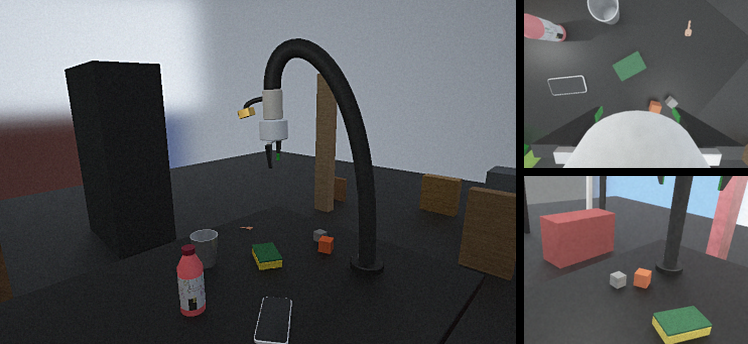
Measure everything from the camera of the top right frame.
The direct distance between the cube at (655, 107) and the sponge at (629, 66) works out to 0.19m.
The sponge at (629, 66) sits 0.39m from the camera.
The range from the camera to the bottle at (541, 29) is 0.29m.
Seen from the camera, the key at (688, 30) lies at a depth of 0.38m.
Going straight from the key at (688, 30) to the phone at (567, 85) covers 0.49m.
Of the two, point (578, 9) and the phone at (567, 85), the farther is the phone at (567, 85).
